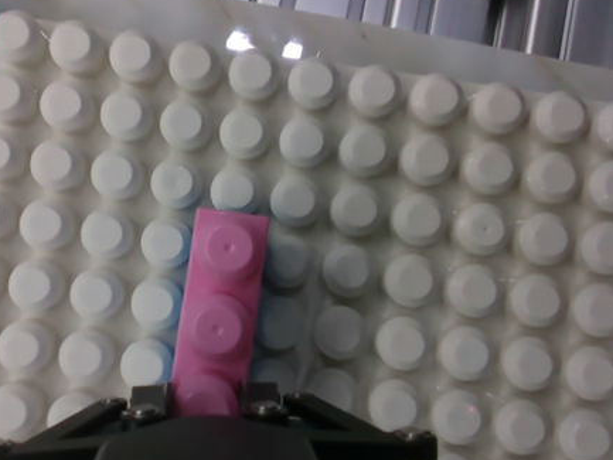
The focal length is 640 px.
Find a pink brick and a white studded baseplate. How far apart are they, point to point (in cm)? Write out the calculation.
Pink brick: at (217, 327), depth ~ 25.5 cm
White studded baseplate: at (459, 196), depth ~ 33.1 cm
Gap in the image plane ~ 13.7 cm
Depth gap = 33.1 - 25.5 = 7.6 cm
Distance = sqrt(gap in the image plane**2 + depth gap**2) = sqrt(13.7**2 + 7.6**2) = 15.7 cm
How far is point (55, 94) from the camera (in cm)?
33.2
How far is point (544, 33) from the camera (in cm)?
37.7
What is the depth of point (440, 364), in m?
0.324
